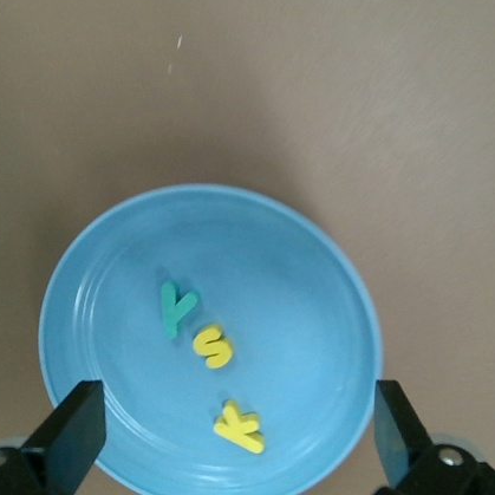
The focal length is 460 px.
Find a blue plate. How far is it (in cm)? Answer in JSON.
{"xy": [272, 279], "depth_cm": 27.5}
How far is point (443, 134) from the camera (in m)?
0.26
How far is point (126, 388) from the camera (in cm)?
29.3
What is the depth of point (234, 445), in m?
0.29
